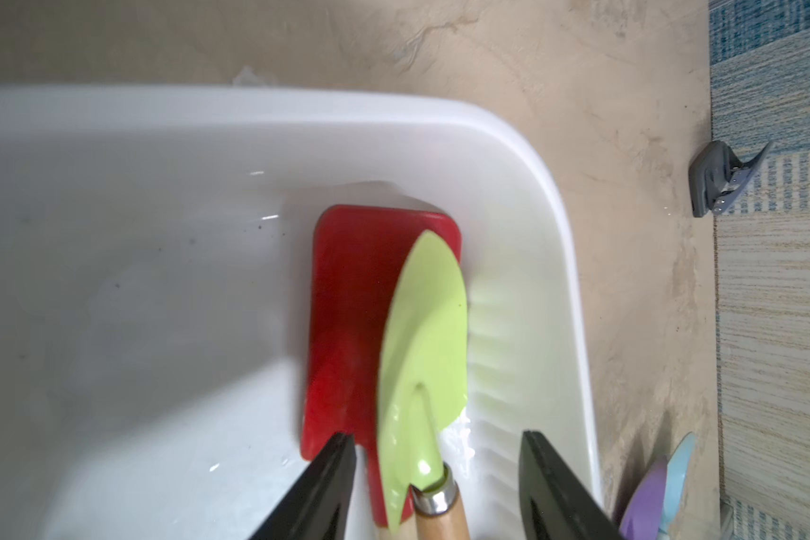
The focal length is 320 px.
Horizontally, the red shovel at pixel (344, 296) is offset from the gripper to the left.
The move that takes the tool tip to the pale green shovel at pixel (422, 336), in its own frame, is 0.6 centimeters left, 1.8 centimeters up and 2.6 centimeters forward.
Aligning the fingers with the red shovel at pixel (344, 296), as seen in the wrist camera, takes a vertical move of 2.9 centimeters up.
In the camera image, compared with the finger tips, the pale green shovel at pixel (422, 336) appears higher.
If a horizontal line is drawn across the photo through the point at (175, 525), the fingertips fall above it.
